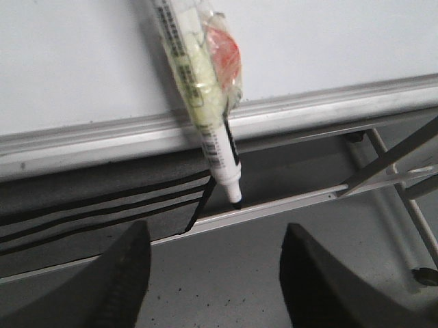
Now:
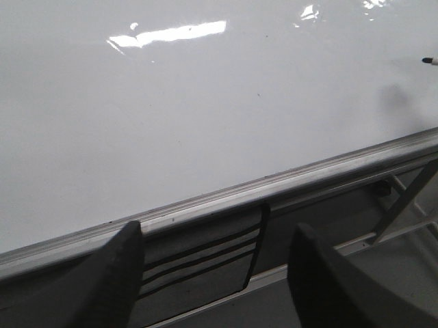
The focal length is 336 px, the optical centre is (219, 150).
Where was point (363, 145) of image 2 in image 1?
[395, 77]
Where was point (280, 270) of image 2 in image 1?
[231, 215]
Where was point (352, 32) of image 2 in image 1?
out of view
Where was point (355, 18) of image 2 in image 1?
out of view
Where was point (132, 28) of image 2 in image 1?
out of view
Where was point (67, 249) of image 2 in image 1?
out of view
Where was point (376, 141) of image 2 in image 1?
[416, 72]
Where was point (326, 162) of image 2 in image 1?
[331, 95]
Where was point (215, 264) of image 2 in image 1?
[146, 212]
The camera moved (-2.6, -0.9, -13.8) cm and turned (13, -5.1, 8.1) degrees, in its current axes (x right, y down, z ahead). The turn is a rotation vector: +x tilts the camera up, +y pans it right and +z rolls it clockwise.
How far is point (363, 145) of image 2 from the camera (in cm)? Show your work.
In image 1: (395, 77)
Lens distortion: small
Without the rotation = (395, 77) rotated by (-13, 5.1, -8.1) degrees = (421, 126)
Disparity in x = 421 - 363 = 58 px
Pixels from centre = 421 - 219 = 202 px
Depth = (focal length * move right - pixels from centre * move ahead) / disparity = (336 * (-2.6) - 202 * (-13.8)) / 58 = (-873.6 - (-2787.6)) / 58 = 1914 / 58 = 33.0 cm
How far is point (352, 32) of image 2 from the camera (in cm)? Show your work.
In image 1: out of view, so can't triangulate
Depth by eye ~ 29.3 cm
